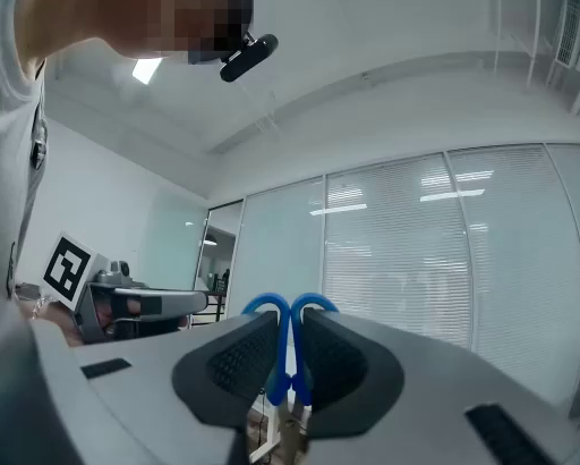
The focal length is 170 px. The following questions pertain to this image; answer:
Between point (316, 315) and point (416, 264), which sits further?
point (416, 264)

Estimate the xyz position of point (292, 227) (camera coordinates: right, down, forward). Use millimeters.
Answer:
(26, -47, 1592)

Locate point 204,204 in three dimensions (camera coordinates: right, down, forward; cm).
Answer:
(-130.2, -41.9, 241.5)

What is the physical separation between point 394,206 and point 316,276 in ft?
2.67

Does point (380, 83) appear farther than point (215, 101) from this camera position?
No

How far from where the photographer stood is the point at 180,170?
2.14 metres

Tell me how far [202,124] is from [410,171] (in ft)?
8.83

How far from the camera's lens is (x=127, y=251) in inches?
60.75

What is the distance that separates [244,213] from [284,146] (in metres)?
0.96

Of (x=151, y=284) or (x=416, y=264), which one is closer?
(x=416, y=264)

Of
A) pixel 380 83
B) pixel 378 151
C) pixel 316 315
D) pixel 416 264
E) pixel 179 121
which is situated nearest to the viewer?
pixel 316 315

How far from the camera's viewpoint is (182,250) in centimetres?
212.3

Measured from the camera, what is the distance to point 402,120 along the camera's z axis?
1.28 meters

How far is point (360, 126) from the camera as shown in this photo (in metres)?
1.50

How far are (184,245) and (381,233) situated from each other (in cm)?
235.0

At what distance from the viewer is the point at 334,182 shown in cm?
151.8

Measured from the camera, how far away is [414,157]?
3.790 ft

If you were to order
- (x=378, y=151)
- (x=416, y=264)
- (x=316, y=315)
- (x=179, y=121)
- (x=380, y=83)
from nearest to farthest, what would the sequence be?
(x=316, y=315), (x=416, y=264), (x=378, y=151), (x=380, y=83), (x=179, y=121)

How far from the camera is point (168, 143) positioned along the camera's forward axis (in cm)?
196.8

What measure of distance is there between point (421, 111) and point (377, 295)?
1.73 metres

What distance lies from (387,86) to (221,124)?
2.24 meters

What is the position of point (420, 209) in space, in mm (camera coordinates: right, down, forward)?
(957, -164, 1073)

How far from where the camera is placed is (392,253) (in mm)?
1111
